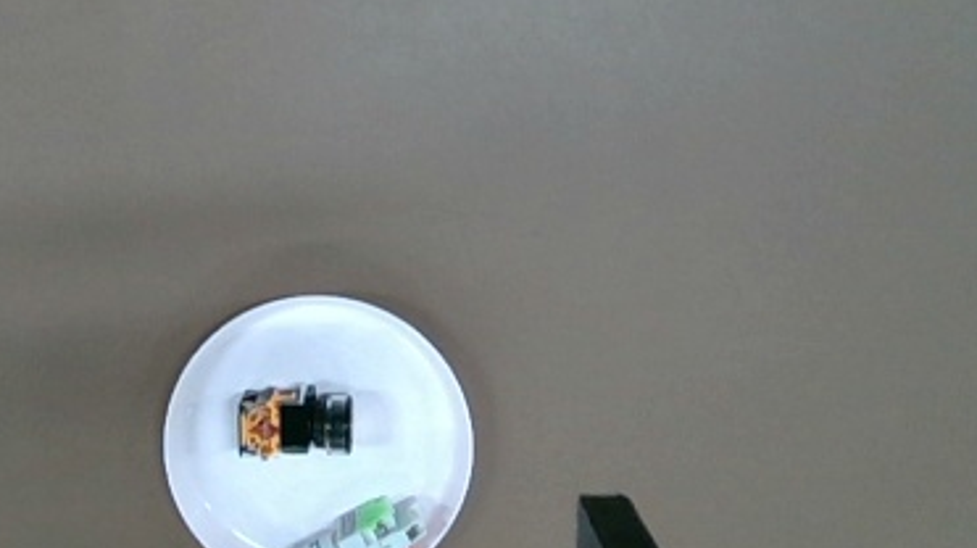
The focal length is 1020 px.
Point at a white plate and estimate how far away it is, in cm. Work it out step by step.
Pixel: (246, 509)
Endpoints: (164, 446), (472, 446)
Apparent size = 472 − 164 = 308 px
Actual size ≈ 18.5 cm
Depth = focal length × actual size / apparent size = 1020 × 18.5 / 308 = 61.3 cm
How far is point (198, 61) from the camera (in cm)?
60.9
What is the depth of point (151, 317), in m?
0.620
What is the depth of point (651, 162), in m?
0.607
